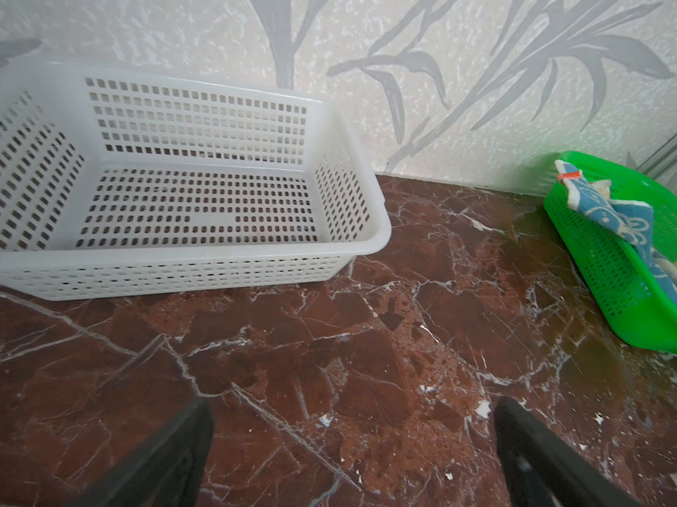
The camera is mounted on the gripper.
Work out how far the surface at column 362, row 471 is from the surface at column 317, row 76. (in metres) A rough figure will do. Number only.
0.46
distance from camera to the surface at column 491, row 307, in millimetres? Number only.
390
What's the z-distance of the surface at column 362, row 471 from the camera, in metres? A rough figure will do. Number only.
0.25
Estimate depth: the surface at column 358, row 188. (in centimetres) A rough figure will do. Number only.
33
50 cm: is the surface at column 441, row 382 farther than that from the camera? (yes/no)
No.
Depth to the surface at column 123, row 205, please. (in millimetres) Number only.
344
